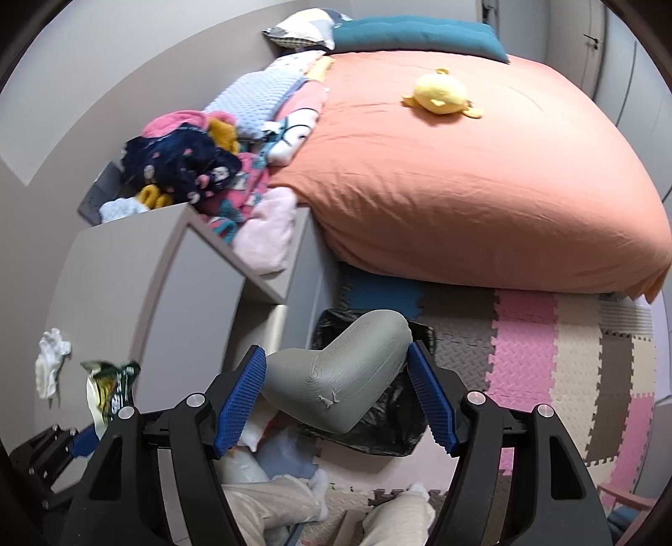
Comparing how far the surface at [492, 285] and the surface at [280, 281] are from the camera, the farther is the surface at [492, 285].
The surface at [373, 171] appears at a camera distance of 60.3 cm.
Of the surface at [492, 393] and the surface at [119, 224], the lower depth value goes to the surface at [119, 224].
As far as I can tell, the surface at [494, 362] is 74.2 cm from the camera.
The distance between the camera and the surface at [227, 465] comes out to 64.7 cm.
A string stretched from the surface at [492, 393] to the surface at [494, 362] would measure 11.1 cm.
